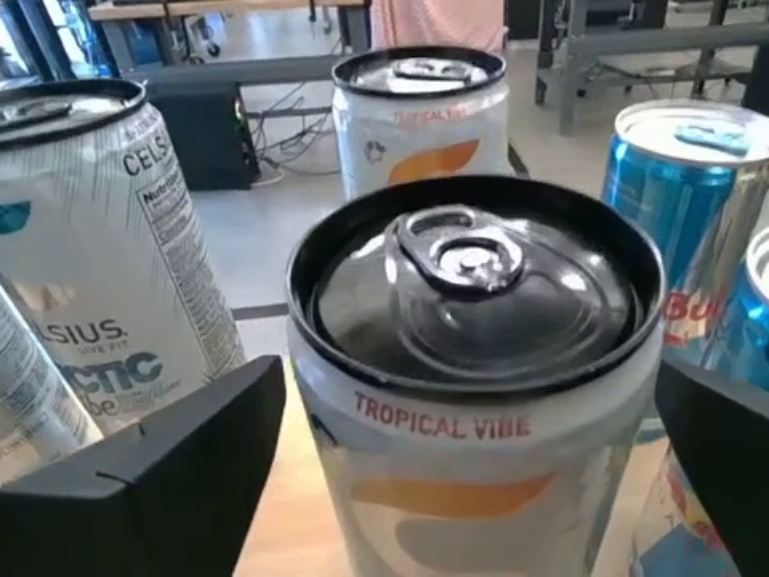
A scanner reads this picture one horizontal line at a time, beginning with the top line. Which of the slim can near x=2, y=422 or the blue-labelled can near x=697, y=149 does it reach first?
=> the blue-labelled can
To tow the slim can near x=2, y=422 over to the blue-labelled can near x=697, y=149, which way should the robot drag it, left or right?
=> right
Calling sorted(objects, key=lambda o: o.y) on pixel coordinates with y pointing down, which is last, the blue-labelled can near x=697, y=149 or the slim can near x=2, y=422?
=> the slim can
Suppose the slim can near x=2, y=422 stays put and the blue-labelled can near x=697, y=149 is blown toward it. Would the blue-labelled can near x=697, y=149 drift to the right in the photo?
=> no
